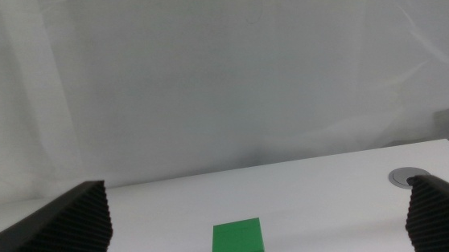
Measured left/right from the fingertips, the green cube sits 15 mm left.
For the fingertips to be even with the green cube, the arm must advance 209 mm.
The TCP, moving up or down in the tool frame to center on the green cube, needs to go 182 mm down.
